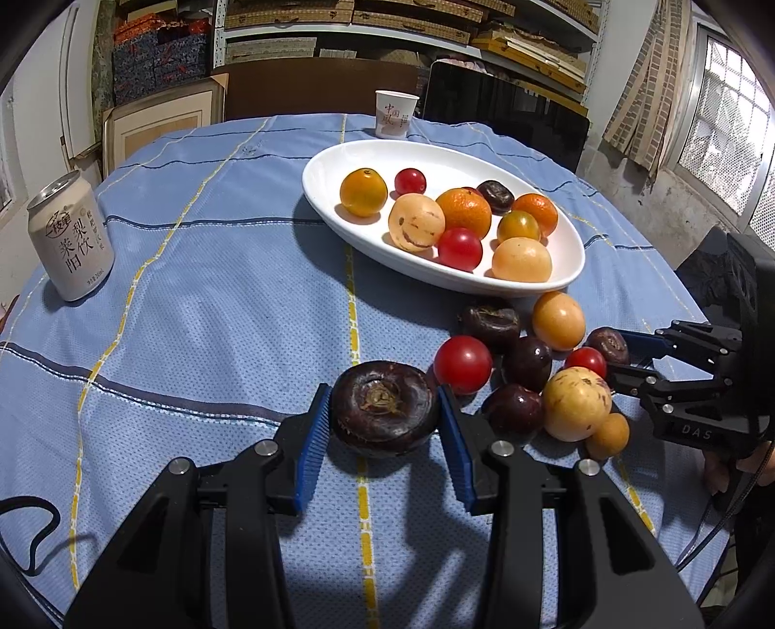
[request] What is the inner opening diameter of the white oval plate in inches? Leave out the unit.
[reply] 10
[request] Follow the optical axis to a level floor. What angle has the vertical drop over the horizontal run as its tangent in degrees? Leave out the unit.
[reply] 48
